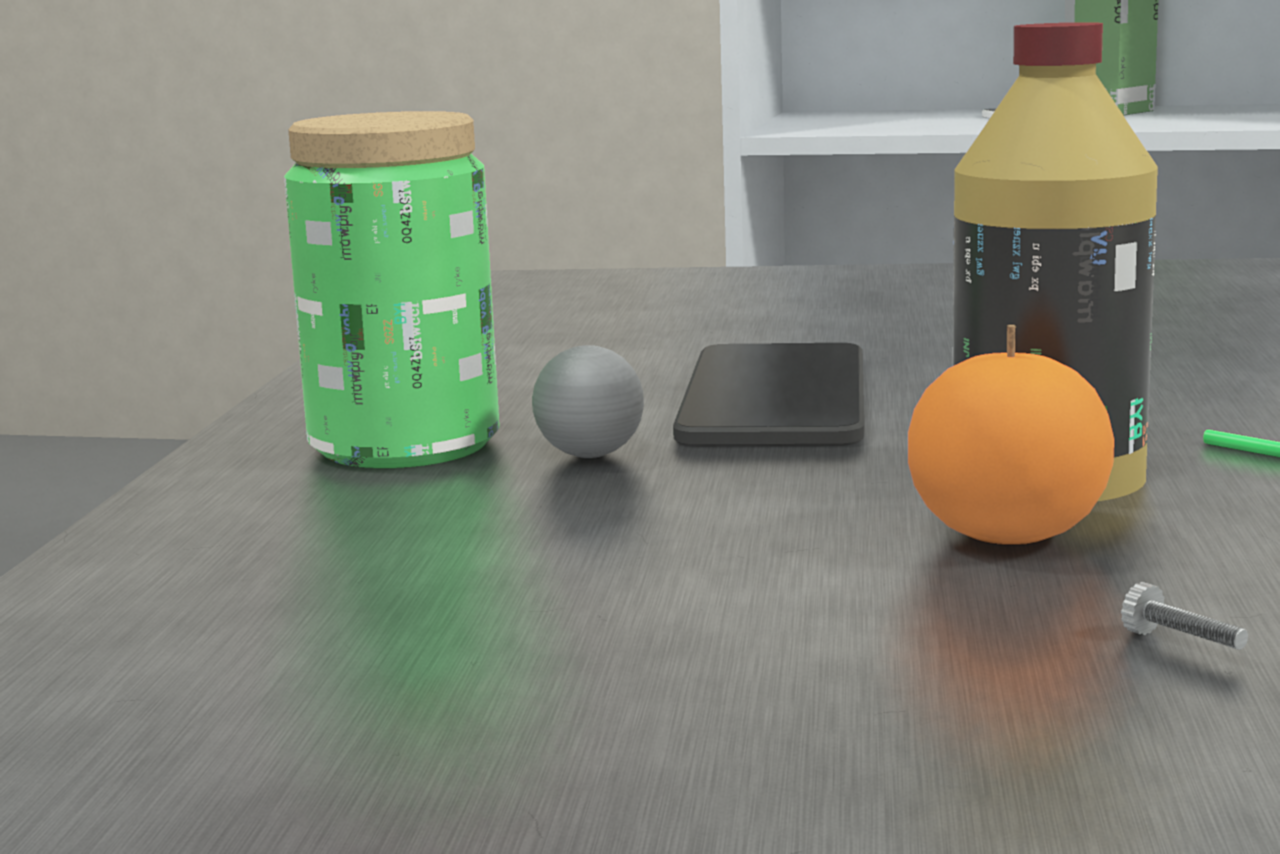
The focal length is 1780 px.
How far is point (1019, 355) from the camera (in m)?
0.575
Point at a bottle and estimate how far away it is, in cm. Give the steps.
Pixel: (1062, 234)
Endpoints: (953, 259), (1153, 262)
Size in the image = sqrt((1153 - 953)^2 + (262 - 259)^2) = 200 px
Physical size ≈ 6.8 cm
Depth = focal length * physical size / size in the image = 1780 * 6.8 / 200 = 60.5 cm
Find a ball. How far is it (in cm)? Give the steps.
Pixel: (588, 401)
Endpoints: (548, 362), (627, 441)
Size in the image = sqrt((627 - 548)^2 + (441 - 362)^2) = 112 px
Physical size ≈ 4.3 cm
Depth = focal length * physical size / size in the image = 1780 * 4.3 / 112 = 68.3 cm
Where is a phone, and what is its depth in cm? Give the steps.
Pixel: (774, 396)
Endpoints: (684, 395), (863, 393)
Size in the image = sqrt((863 - 684)^2 + (395 - 393)^2) = 179 px
Physical size ≈ 7.6 cm
Depth = focal length * physical size / size in the image = 1780 * 7.6 / 179 = 75.6 cm
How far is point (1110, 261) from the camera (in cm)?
60.1
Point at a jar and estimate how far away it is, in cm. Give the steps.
Pixel: (392, 287)
Endpoints: (295, 295), (490, 284)
Size in the image = sqrt((490 - 295)^2 + (295 - 284)^2) = 195 px
Physical size ≈ 7.6 cm
Depth = focal length * physical size / size in the image = 1780 * 7.6 / 195 = 69.4 cm
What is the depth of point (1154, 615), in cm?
49.5
